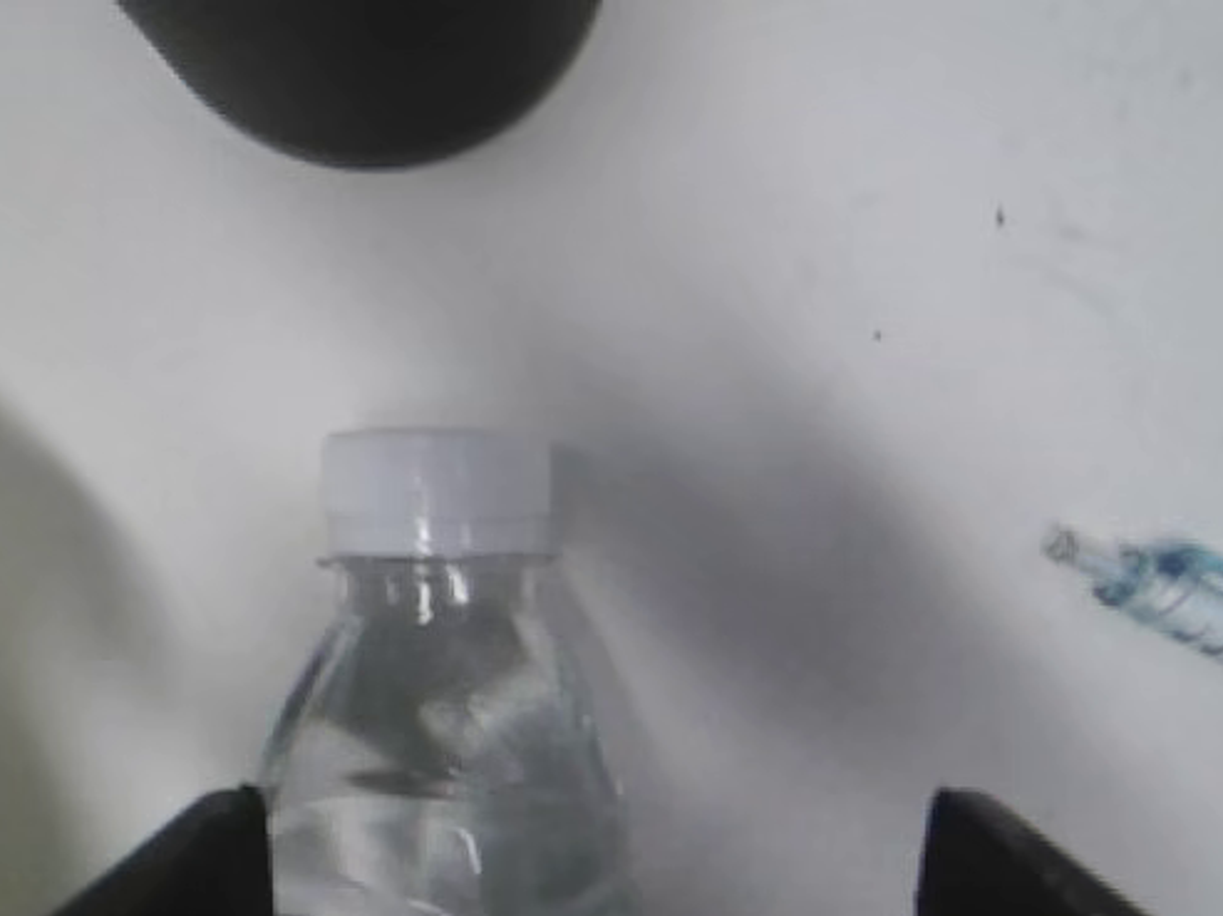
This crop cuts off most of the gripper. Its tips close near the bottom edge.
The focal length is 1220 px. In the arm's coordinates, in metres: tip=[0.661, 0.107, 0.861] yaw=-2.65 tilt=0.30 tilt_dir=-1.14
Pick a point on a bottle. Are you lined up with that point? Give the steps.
Bottle: pixel (360, 85)
Going straight down, the gripper lands at: (573, 733)
Offset right in the image ≈ -0.029 m
Offset up in the image ≈ 0.093 m
Image right, in the arm's axes = (cos(yaw), sin(yaw)) = (cos(-2.65), sin(-2.65)) = (-0.882, -0.472)
Image up, in the arm's axes = (-sin(yaw), cos(yaw)) = (0.472, -0.882)
Move = offset right * image right + offset up * image up = -0.029 * (-0.882, -0.472) + 0.093 * (0.472, -0.882) = (0.069, -0.068) m
New position = tip + move = (0.661, 0.107) + (0.069, -0.068) = (0.730, 0.039) m
Length of the move = sqrt(0.069^2 + (-0.068)^2) = 0.097 m
Lined up (within 0.02 m)? 0.097 >= 0.02, so no
